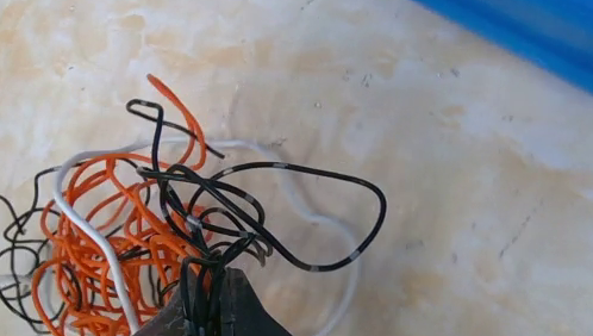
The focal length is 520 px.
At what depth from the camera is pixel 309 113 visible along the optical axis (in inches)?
7.59

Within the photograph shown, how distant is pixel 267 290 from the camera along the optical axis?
194 mm

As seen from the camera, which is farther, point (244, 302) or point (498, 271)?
point (498, 271)

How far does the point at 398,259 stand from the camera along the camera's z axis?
0.18 m

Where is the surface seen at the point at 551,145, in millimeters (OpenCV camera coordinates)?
(77, -6, 167)

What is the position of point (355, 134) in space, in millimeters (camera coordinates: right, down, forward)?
(20, -12, 187)

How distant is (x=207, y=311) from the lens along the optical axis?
0.337 ft

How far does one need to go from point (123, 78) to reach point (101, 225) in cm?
6.6

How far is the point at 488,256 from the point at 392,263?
3.0 cm

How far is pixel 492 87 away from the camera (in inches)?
6.83

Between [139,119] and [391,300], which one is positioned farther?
[139,119]

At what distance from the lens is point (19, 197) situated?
239 mm

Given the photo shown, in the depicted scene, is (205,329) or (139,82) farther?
(139,82)

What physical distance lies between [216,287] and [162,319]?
0.077 ft

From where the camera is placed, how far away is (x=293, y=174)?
19.4cm

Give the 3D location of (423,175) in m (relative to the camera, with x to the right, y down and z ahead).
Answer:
(0.042, 0.003, 0.179)

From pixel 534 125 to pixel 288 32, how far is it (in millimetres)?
89

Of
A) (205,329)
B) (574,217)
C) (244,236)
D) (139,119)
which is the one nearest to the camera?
(205,329)

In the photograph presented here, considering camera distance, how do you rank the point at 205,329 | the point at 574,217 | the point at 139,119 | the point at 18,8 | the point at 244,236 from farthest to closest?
the point at 18,8 → the point at 139,119 → the point at 244,236 → the point at 574,217 → the point at 205,329

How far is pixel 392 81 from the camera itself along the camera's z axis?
184mm

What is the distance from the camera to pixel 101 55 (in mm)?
226

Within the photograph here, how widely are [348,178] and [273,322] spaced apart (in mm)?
94

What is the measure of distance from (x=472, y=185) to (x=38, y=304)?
0.603 feet
